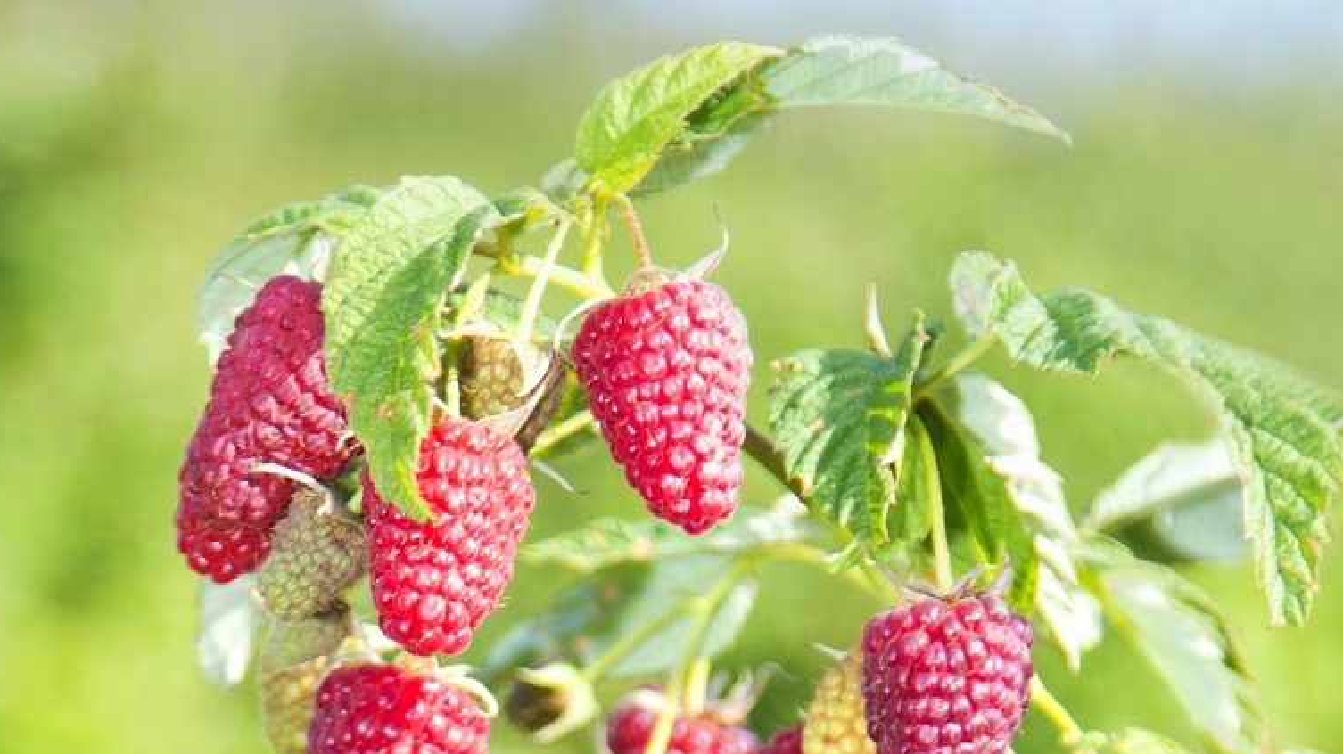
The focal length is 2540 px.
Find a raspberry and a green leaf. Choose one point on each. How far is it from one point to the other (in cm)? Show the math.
Raspberry: at (671, 394), depth: about 22.6 cm
Green leaf: at (1229, 378), depth: about 23.0 cm
Gap in the image plane: about 5.0 cm
Depth gap = 23.0 - 22.6 = 0.4 cm
Distance = sqrt(gap in the image plane^2 + depth gap^2) = sqrt(5.0^2 + 0.4^2) = 5.0 cm
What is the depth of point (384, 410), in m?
0.216
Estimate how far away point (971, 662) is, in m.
0.228
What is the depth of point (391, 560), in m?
0.224
